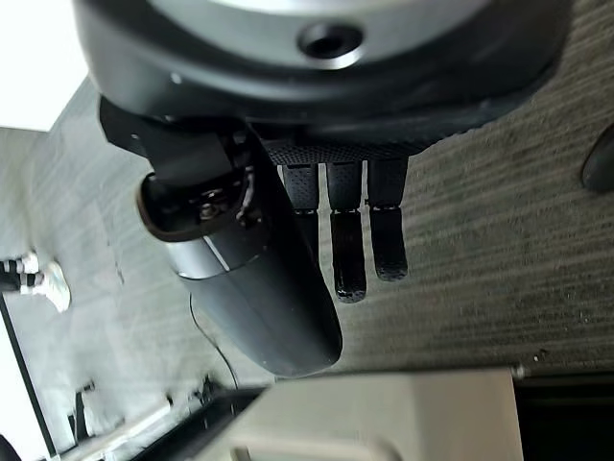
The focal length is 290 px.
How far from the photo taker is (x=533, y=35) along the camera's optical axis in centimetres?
4.1

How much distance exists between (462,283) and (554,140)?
30.1 centimetres

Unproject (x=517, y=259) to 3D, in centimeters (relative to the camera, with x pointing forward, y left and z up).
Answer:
(55.1, -39.9, -3.5)

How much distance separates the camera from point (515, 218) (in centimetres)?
54.1

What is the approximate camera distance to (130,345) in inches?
54.87

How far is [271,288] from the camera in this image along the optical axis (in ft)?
0.20

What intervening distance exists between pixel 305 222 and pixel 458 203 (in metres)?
0.54

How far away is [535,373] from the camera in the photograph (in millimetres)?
566

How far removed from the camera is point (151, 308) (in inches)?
49.22

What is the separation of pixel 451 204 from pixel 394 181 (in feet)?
1.73

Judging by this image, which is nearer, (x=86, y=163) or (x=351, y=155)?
(x=351, y=155)

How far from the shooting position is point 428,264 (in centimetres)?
63.3

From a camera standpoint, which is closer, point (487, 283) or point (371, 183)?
point (371, 183)

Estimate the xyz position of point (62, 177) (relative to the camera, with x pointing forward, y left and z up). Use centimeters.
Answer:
(145.9, 123.7, 32.6)

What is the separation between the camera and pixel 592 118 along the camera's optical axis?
46.7 cm

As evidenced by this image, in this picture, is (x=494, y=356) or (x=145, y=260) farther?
(x=145, y=260)

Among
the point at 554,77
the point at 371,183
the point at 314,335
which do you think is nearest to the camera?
the point at 314,335

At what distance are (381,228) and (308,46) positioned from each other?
117 millimetres

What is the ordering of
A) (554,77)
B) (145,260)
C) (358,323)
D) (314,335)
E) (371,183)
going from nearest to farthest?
(314,335) < (371,183) < (554,77) < (358,323) < (145,260)

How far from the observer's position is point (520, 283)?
55.4cm

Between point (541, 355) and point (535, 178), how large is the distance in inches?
13.31

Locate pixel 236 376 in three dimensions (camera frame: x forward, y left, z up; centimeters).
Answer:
(102.8, 25.1, -47.7)

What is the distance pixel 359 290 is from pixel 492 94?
0.11 m
